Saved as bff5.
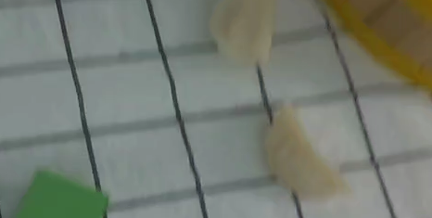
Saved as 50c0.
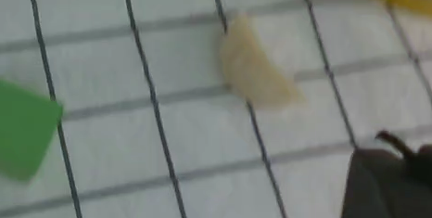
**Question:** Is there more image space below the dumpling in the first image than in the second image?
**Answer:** no

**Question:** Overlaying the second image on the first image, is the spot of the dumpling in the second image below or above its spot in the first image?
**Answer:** above

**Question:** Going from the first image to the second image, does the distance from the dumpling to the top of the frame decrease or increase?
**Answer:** decrease

